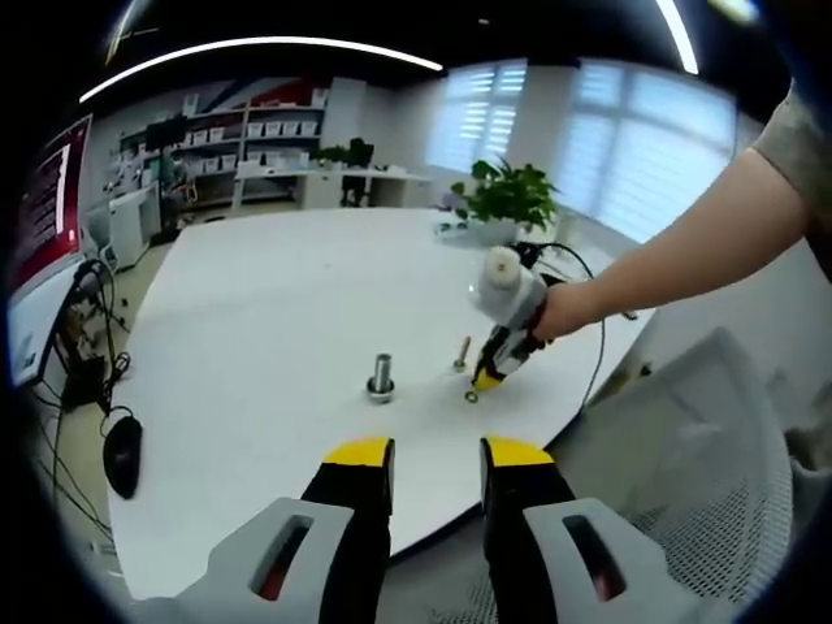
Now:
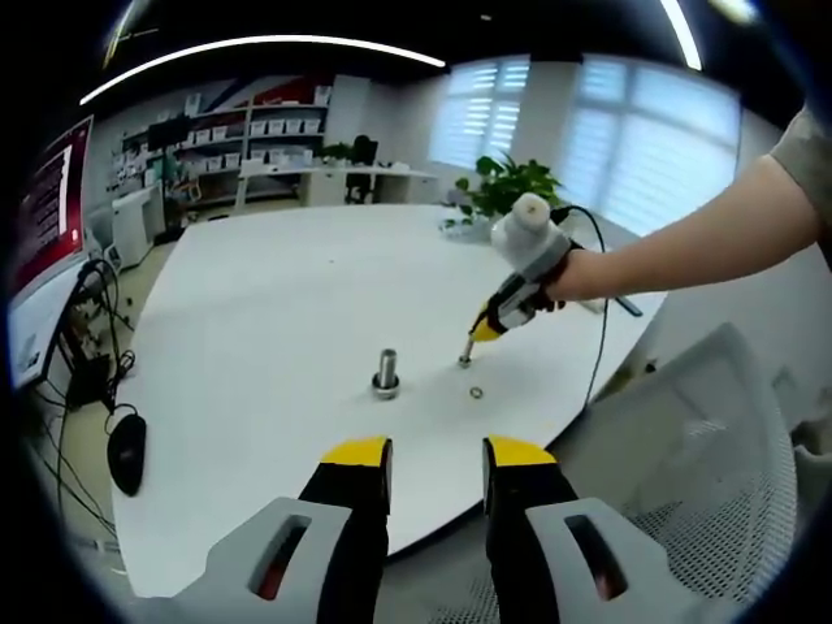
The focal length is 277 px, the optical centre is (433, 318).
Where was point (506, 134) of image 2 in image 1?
[502, 138]
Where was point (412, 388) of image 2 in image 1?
[407, 391]
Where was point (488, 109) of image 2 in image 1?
[484, 113]
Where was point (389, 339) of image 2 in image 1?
[383, 344]
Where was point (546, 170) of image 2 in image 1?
[542, 175]
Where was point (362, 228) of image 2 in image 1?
[357, 231]
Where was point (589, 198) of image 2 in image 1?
[585, 201]
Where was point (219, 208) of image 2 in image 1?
[215, 210]
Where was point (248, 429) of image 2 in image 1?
[244, 433]
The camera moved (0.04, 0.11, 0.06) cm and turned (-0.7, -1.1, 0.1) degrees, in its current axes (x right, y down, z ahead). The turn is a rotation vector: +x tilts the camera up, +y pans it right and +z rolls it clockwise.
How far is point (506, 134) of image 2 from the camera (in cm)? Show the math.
In image 1: (502, 138)
Lens distortion: too large to triangulate
Depth: about 271.7 cm
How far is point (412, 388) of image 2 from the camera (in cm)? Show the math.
In image 1: (407, 391)
Lens distortion: small
Without the rotation = (407, 391) rotated by (0.7, 1.1, -0.1) degrees = (413, 387)
Disparity in x = 413 - 412 = 1 px, too small to triangulate
Depth: about 36.9 cm
